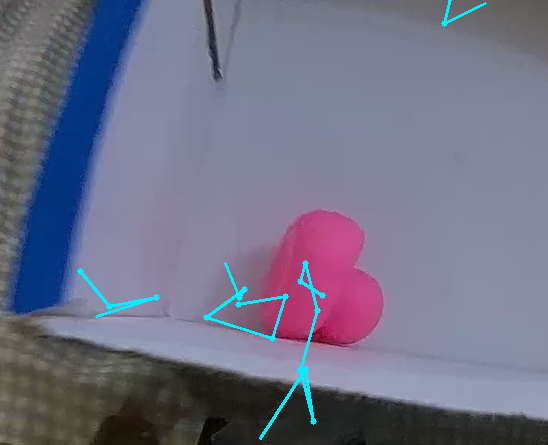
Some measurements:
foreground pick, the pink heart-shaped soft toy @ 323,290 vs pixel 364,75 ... the pink heart-shaped soft toy @ 323,290
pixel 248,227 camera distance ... 7.3 inches
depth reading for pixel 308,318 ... 5.6 inches
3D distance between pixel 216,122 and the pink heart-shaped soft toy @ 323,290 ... 3.7 inches
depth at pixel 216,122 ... 7.8 inches
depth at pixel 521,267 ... 7.2 inches
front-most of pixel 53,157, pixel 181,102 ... pixel 53,157
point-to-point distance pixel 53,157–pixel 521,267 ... 7.3 inches
